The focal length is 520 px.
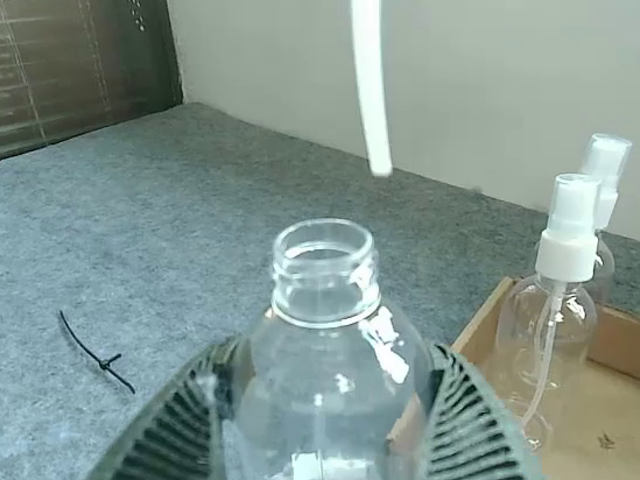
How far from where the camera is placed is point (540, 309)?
230 mm

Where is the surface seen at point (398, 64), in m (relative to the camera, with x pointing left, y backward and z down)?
(-0.077, -0.515, -0.171)

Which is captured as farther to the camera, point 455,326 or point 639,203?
point 639,203

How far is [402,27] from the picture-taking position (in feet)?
1.62

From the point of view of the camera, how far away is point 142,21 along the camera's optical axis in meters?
0.69

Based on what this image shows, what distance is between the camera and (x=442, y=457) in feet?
0.29

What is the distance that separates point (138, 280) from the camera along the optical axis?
41.5cm

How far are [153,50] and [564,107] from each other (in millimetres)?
526

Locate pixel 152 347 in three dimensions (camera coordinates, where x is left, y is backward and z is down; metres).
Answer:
(0.110, -0.351, 0.071)

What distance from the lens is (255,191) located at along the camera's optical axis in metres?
0.53

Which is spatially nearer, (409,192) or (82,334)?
(82,334)

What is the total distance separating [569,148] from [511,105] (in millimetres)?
63

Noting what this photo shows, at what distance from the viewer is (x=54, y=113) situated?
66.7cm

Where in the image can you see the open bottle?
[323, 287]

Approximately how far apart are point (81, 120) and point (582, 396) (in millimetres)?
649

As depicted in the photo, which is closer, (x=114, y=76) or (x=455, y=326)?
(x=455, y=326)

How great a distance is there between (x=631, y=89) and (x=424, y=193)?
0.634 feet

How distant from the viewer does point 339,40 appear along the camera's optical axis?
0.55 meters
